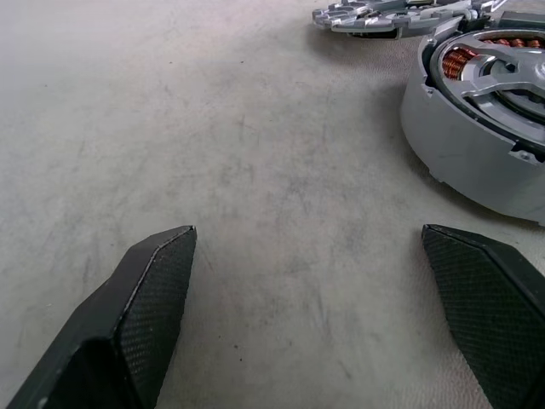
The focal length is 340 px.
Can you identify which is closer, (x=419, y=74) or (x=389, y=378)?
(x=389, y=378)

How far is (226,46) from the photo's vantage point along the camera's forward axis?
15.5cm

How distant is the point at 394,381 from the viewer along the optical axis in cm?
6.8

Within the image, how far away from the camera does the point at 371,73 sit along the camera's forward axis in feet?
0.45

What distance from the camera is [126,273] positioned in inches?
2.73

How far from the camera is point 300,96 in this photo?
129 mm

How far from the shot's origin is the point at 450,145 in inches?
3.37

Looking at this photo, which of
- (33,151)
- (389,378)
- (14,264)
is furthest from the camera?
(33,151)

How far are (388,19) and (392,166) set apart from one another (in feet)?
0.20

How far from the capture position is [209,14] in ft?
0.58

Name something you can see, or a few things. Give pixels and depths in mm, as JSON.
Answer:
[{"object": "spoked rotor", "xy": [513, 76], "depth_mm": 94}]

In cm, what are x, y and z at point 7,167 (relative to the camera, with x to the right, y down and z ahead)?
(-9.0, -1.4, 11.2)

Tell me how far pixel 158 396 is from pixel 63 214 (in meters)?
0.06

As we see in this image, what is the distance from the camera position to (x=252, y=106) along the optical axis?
0.13 meters

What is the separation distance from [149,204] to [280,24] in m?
0.12

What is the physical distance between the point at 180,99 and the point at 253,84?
0.03 metres

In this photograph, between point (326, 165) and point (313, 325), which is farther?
point (326, 165)

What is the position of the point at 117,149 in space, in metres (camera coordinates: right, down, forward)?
(-0.054, -0.020, 0.116)
